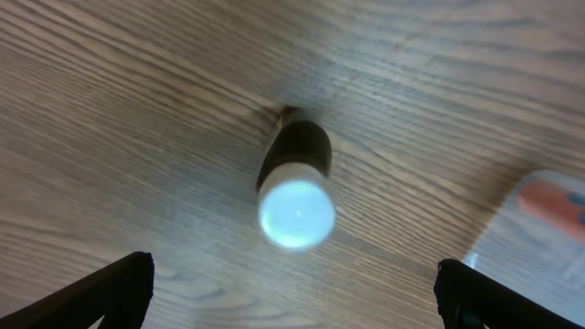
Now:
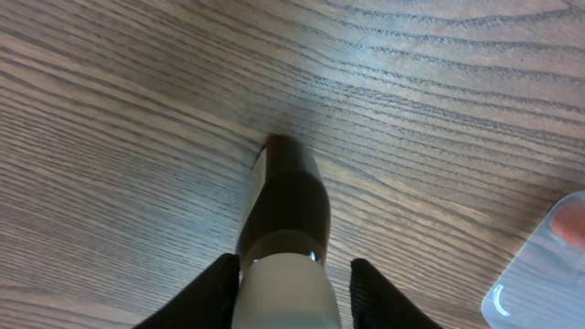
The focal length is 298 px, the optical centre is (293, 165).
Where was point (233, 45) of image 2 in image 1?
[263, 31]
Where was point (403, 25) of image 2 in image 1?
[398, 23]
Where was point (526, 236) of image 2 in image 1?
[496, 209]
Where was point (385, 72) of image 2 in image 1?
[382, 61]
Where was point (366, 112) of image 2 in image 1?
[366, 93]
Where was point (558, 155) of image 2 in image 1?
[522, 139]
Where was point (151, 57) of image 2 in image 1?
[195, 36]
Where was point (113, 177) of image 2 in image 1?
[152, 137]
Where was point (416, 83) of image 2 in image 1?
[407, 71]
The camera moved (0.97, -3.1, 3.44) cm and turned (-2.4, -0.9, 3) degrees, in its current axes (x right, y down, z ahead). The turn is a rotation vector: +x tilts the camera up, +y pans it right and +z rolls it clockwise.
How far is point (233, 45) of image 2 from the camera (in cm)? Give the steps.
Match in image 1: (263, 31)
Lens distortion: small
With the camera's turn undone = (263, 31) rotated by (2.4, 0.9, -3) degrees = (260, 18)
Shift in x = 260 - 233 = 27 px
Pixels from centre = 260 - 293 = -33 px
Depth = (focal length * move right - pixels from centre * move ahead) / shift = (298 * 0.97 - (-33) * 3.44) / 27 = (289.06 - (-113.52)) / 27 = 402.58 / 27 = 14.9 cm
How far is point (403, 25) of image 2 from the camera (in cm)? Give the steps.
Match in image 1: (398, 23)
Lens distortion: small
With the camera's turn undone = (398, 23) rotated by (2.4, 0.9, -3) degrees = (398, 1)
Shift in y = 1 - 25 = -24 px
Pixels from centre = 1 - 165 = -164 px
Depth = (focal length * move down - pixels from centre * move ahead) / shift = (298 * (-3.1) - (-164) * 3.44) / (-24) = (-923.8 - (-564.16)) / (-24) = -359.64 / (-24) = 15.0 cm
